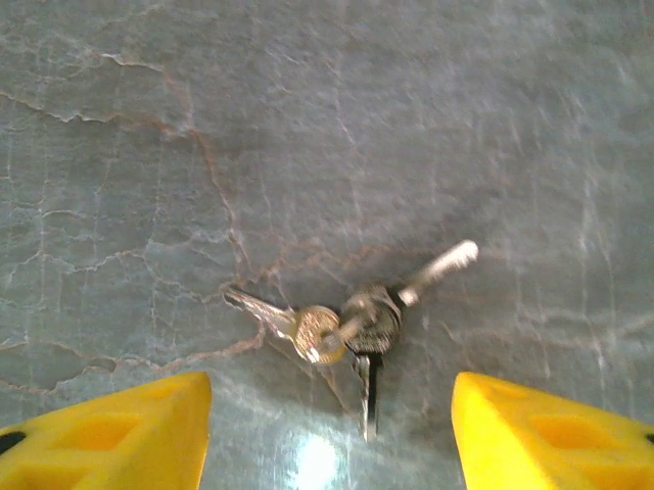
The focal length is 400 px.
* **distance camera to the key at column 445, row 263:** 10.5 cm.
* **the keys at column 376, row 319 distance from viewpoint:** 10.6 cm.
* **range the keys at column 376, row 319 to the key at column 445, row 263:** 2.3 cm.
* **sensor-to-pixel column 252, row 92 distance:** 11.8 cm.
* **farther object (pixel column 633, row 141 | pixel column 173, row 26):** Pixel column 173, row 26.
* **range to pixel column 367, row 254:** 11.0 cm.
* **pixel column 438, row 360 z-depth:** 10.5 cm.
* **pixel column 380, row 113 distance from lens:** 10.9 cm.
